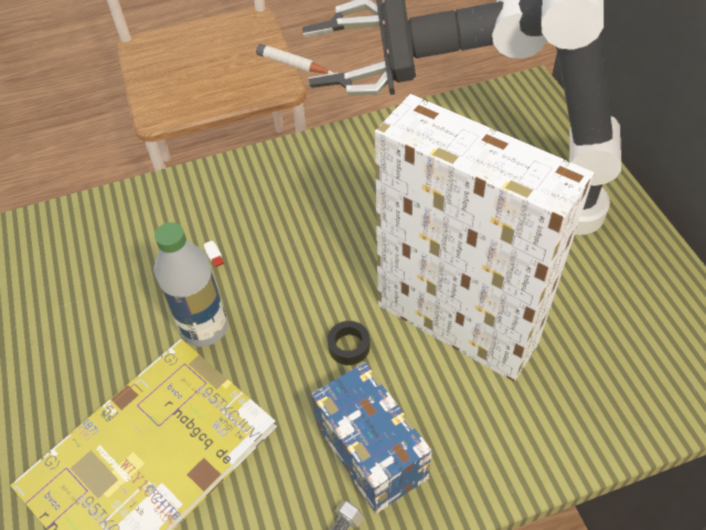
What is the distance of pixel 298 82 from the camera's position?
6.162 feet

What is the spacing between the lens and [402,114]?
2.234 ft

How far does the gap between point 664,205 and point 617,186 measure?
7.4cm

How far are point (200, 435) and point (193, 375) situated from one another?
0.074m

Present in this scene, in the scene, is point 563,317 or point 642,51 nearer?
point 563,317

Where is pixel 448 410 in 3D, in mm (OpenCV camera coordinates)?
(106, 162, 820)

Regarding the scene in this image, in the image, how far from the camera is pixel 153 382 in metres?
0.837

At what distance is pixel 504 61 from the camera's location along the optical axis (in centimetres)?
260.4

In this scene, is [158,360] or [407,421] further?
[158,360]

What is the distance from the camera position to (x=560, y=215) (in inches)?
23.74

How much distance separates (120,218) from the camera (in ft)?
3.299

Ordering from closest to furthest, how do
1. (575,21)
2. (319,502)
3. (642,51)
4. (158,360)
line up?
(575,21), (319,502), (158,360), (642,51)

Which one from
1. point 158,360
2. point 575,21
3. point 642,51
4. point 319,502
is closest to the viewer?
point 575,21

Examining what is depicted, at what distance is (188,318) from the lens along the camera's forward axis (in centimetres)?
83.0

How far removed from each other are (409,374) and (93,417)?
357 millimetres

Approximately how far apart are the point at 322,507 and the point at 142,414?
225mm

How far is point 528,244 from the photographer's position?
652 millimetres

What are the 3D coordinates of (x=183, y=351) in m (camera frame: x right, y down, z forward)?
(-0.198, 0.101, 0.859)

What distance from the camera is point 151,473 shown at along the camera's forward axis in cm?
77.4

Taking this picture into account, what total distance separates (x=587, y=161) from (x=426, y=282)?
246mm

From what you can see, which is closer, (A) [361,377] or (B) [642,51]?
(A) [361,377]

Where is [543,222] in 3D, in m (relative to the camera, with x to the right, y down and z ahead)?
(0.161, -0.036, 0.621)

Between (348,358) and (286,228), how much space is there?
0.742 ft
